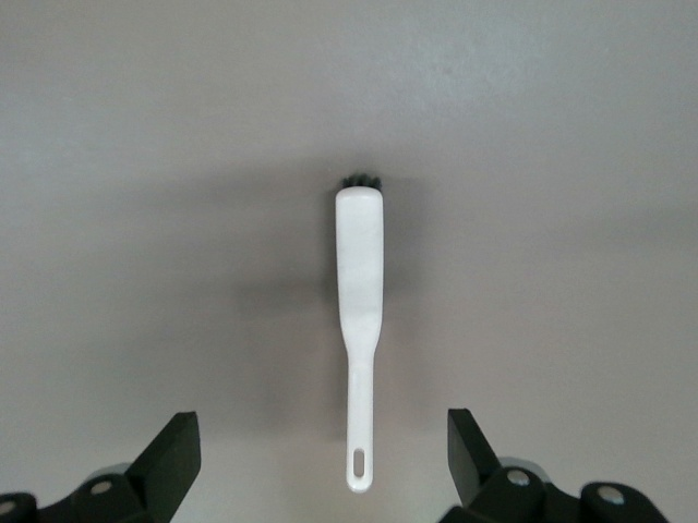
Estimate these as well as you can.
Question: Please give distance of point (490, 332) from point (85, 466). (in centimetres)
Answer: About 50.3 centimetres.

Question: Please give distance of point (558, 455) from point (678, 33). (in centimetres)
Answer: About 41.9 centimetres.

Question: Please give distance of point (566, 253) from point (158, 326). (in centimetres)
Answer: About 41.0 centimetres.

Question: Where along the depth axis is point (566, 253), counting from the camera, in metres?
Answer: About 0.389 metres.

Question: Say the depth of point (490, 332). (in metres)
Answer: About 0.423 metres.

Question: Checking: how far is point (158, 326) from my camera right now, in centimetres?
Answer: About 43.8 centimetres.

